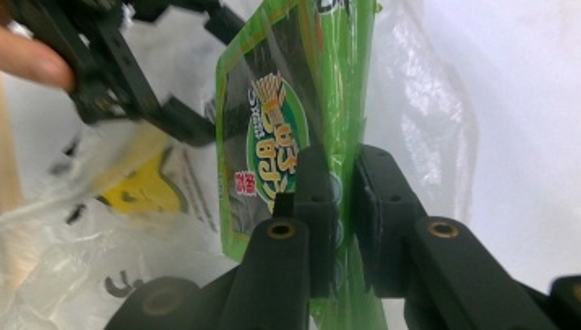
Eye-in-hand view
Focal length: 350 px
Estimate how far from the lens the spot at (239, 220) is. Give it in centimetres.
19.0 centimeters
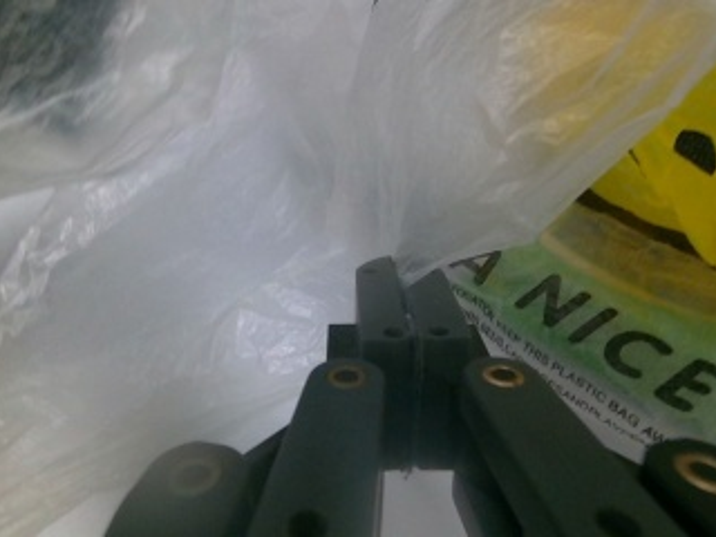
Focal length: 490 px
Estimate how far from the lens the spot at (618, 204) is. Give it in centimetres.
14.1 centimeters
